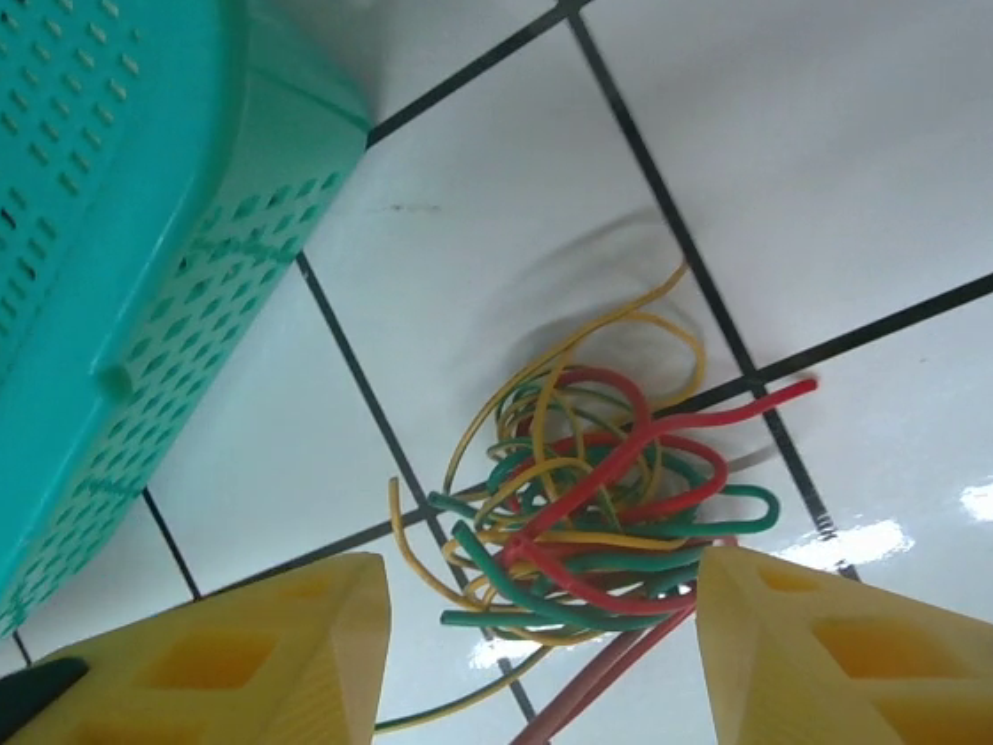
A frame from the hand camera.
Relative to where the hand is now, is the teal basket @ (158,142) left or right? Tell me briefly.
Looks like left.
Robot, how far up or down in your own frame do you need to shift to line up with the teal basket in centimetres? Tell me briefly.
Approximately 5.5 centimetres up.
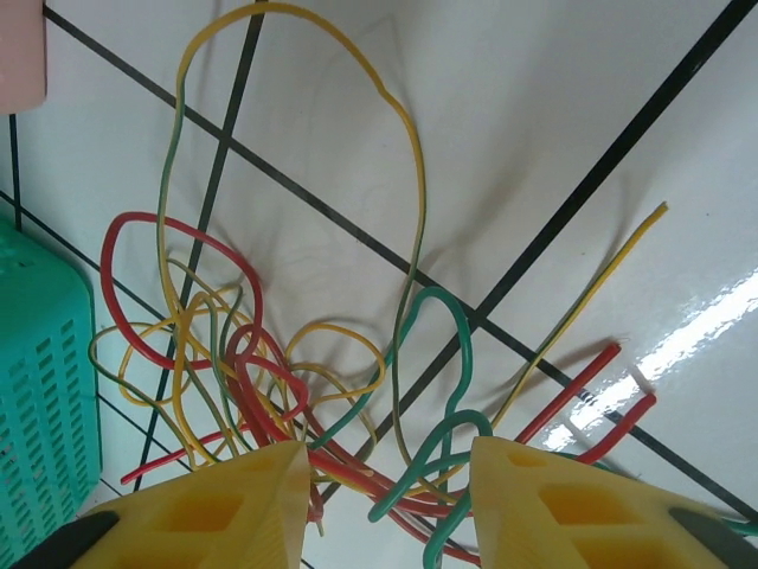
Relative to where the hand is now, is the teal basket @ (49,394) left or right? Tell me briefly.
Looks like left.
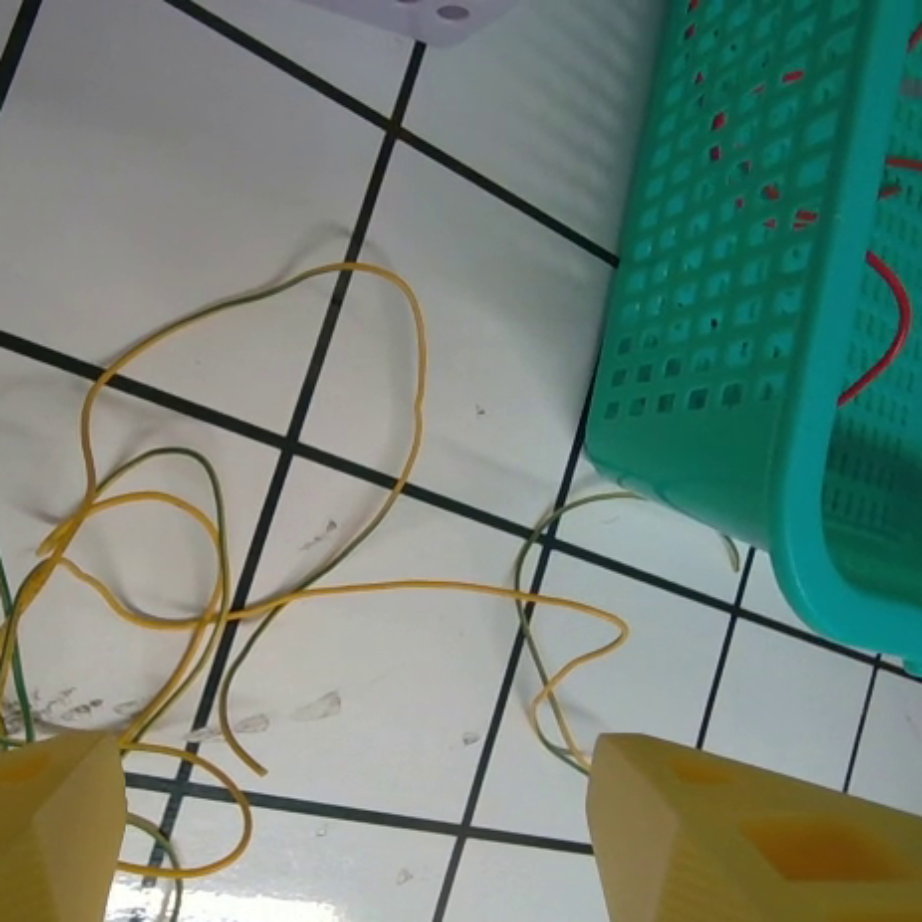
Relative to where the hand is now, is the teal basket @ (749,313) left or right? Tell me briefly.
Looks like right.
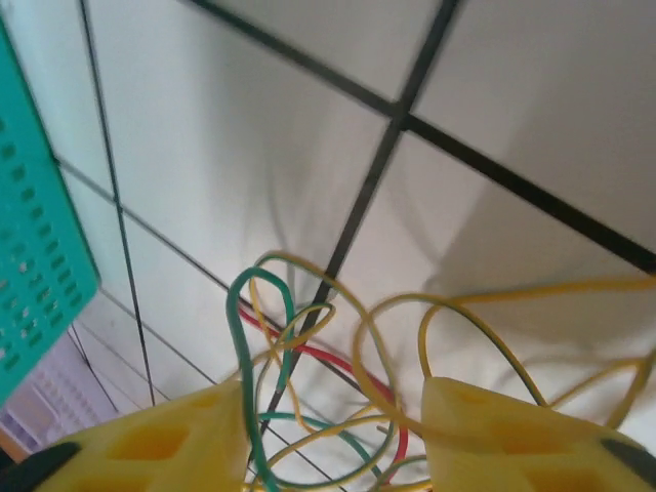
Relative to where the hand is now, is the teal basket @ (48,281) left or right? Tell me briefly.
Looks like left.
